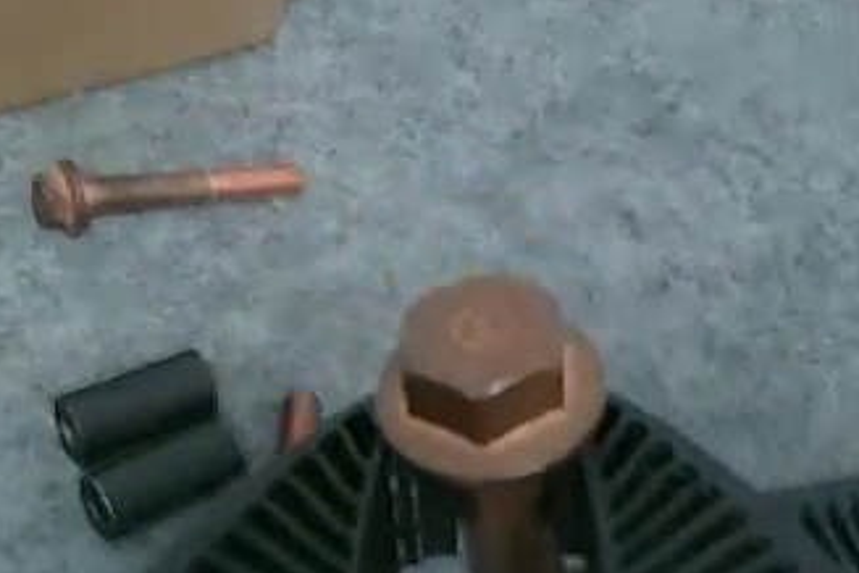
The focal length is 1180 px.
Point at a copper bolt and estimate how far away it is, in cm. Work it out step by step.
Position in the image: (69, 195)
Endpoints: (32, 198), (269, 198)
Span in the image = 269 - 32 = 237 px
Real span ~ 6.5 cm
Depth = focal length * real span / span in the image = 1180 * 6.5 / 237 = 32.4 cm
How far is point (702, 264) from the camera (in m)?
0.406
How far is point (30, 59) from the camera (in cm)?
32.9
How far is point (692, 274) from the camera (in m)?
0.400
